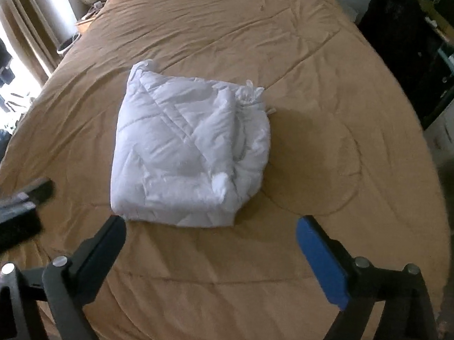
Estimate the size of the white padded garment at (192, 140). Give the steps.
True span ≈ 31.8 cm
Opposite edges: (180, 227), (201, 78)
Span in the image = sqrt((201 - 180)^2 + (227 - 78)^2) = 150 px
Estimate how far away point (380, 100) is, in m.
0.51
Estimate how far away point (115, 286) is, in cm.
35.1
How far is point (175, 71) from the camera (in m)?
0.62
